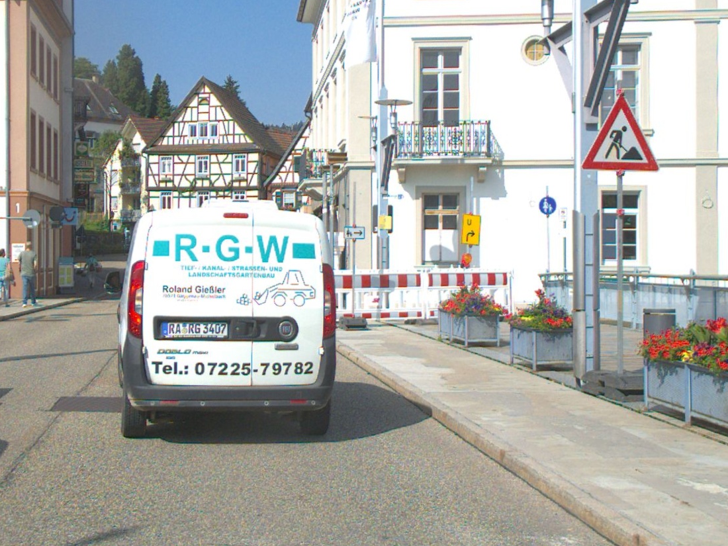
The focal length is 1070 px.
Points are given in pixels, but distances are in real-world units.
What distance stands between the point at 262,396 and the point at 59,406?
3.14m

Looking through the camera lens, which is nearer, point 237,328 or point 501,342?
point 237,328

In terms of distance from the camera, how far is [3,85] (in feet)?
117

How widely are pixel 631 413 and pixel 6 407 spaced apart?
597 centimetres

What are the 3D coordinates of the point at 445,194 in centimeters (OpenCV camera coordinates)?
(208, -194, 2795)

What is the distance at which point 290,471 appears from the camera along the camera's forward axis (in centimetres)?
761

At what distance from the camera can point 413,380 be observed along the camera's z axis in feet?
40.3

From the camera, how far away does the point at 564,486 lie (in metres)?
6.96

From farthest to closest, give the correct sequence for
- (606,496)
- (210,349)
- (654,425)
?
(654,425), (210,349), (606,496)

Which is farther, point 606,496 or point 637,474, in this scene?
point 637,474

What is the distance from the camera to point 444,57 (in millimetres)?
27914

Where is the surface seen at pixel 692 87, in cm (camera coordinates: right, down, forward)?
(823, -447, 2753)

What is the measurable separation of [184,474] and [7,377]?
20.8 feet

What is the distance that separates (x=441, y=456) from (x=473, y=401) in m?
2.29

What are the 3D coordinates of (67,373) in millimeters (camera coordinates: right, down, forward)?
(-3749, 1216, 13308)

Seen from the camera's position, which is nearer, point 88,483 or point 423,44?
point 88,483

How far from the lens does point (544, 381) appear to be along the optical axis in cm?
1203

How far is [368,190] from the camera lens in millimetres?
27717

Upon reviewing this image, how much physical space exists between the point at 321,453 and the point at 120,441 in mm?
1667

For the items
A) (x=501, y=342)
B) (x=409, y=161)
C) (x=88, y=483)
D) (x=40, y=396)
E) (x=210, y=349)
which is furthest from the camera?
(x=409, y=161)

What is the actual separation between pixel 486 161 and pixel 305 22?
59.3ft

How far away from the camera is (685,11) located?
27.5 meters

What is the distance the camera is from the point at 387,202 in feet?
77.3
